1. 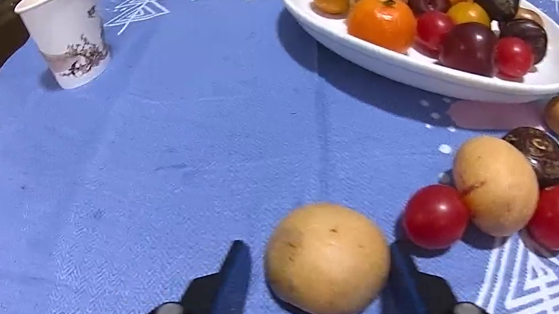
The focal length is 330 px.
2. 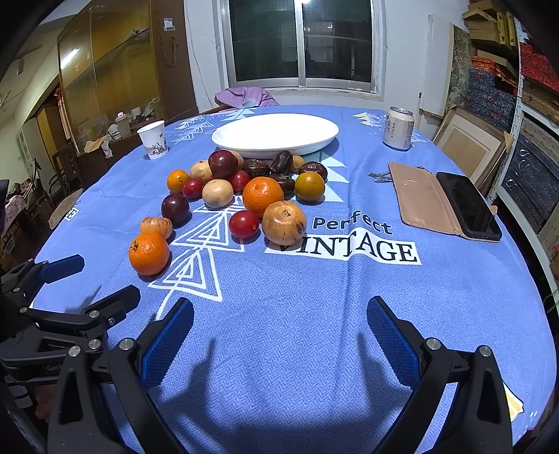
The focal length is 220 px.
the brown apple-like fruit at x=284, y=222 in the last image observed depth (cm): 20.0
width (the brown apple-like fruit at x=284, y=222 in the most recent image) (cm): 4.3
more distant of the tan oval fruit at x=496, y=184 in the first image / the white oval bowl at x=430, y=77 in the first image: white oval bowl
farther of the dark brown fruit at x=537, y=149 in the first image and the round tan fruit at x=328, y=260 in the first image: dark brown fruit
